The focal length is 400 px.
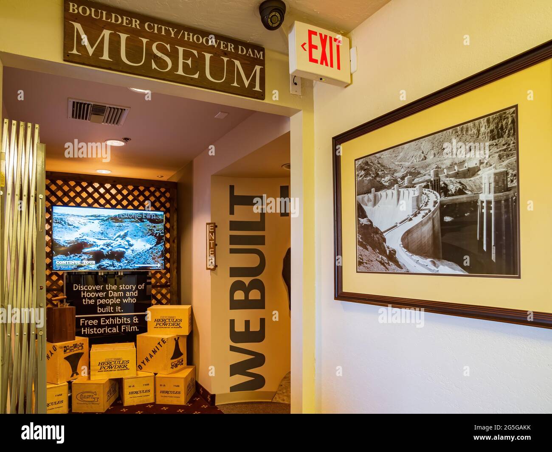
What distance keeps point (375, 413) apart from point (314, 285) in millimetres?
642

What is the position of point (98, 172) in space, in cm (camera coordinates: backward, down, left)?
(-495, -66, 220)

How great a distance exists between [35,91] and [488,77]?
260 cm

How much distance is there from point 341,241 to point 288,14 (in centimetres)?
100

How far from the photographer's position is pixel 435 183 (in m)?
1.33

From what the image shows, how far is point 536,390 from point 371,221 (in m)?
0.78

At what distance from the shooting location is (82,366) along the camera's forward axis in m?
3.71

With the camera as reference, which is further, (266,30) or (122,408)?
(122,408)

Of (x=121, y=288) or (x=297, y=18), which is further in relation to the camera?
(x=121, y=288)

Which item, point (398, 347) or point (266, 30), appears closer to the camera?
point (398, 347)

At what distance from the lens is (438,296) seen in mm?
1314

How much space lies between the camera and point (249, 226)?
402 cm

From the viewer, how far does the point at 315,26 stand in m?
1.74

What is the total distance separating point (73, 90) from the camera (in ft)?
8.35

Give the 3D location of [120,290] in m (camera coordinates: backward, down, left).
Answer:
(-4.52, 0.73, 1.76)

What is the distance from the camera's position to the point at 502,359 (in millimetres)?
1135

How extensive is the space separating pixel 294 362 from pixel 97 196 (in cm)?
375

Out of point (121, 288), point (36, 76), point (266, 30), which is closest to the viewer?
point (266, 30)

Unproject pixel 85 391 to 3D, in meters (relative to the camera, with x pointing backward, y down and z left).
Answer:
(-3.57, 1.48, 1.71)

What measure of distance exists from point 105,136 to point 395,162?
2.88 metres

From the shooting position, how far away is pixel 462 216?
4.02ft

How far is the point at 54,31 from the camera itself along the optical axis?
1.50 meters

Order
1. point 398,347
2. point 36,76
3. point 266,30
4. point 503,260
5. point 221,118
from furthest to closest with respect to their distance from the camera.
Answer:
1. point 221,118
2. point 36,76
3. point 266,30
4. point 398,347
5. point 503,260
